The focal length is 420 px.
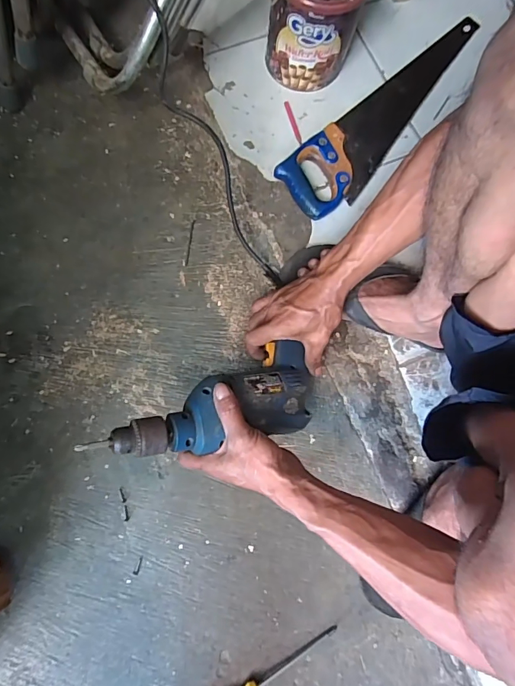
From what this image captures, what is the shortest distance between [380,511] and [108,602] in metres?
0.365

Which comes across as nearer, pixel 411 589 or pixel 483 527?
pixel 483 527

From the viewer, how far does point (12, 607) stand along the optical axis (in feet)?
1.679

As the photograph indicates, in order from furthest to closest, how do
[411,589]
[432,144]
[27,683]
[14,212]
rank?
1. [14,212]
2. [27,683]
3. [432,144]
4. [411,589]

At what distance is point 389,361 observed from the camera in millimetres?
623

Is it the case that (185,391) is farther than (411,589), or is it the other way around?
(185,391)

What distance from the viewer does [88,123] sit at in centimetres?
63.4

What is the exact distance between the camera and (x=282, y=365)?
21.71 inches

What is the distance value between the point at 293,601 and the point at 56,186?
67.1 centimetres

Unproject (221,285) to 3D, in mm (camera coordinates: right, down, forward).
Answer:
(-55, -86, 617)

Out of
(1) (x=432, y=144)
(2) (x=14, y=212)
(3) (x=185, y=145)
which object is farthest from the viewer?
(3) (x=185, y=145)

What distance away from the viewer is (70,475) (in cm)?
54.7

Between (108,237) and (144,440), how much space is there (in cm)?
32.8

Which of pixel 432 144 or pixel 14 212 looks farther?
pixel 14 212

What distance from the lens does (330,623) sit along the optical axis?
1.805ft

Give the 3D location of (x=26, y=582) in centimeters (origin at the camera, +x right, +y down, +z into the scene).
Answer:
(-29.3, 30.3, 52.0)

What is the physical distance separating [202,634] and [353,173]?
0.670 m

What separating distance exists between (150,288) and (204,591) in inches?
16.26

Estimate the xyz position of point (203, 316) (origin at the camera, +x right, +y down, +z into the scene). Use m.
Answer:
(-0.080, -0.040, 0.606)

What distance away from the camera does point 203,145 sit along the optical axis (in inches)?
25.82

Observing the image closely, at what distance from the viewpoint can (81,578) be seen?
1.737 ft

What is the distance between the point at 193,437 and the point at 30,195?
44.5 centimetres

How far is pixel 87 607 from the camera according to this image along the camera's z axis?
1.719 ft
